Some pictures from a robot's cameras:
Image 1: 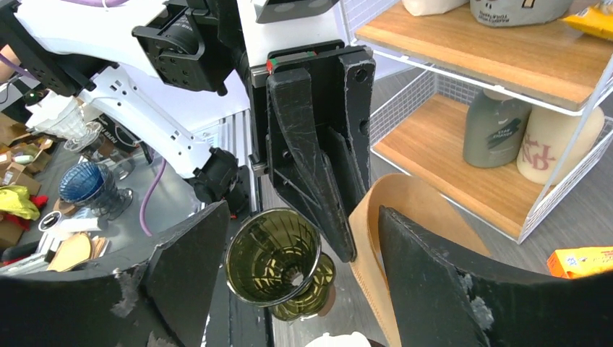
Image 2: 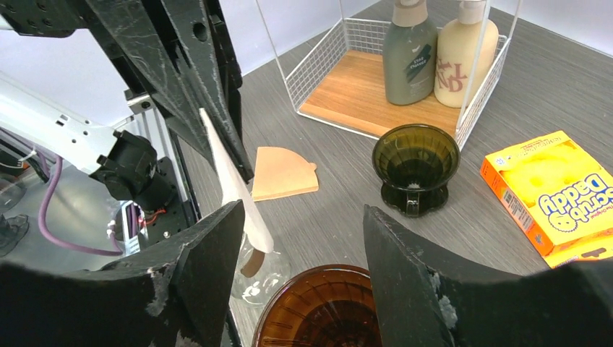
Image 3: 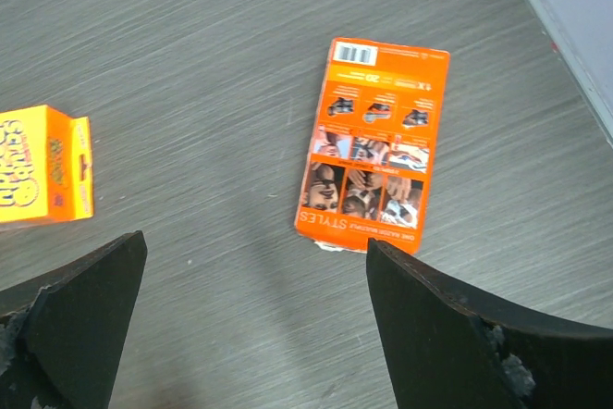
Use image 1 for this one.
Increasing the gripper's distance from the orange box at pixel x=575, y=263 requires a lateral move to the left.
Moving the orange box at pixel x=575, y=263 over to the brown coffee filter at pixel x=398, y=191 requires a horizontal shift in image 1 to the left.
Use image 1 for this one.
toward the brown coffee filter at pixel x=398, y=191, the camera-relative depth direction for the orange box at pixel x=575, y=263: closer
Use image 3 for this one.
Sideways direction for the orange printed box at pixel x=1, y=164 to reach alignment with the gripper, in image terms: right.
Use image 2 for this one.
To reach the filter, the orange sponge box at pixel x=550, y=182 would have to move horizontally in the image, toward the left.
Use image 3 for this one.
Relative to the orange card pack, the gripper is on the left.
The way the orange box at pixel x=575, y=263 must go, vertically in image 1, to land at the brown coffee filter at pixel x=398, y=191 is up.
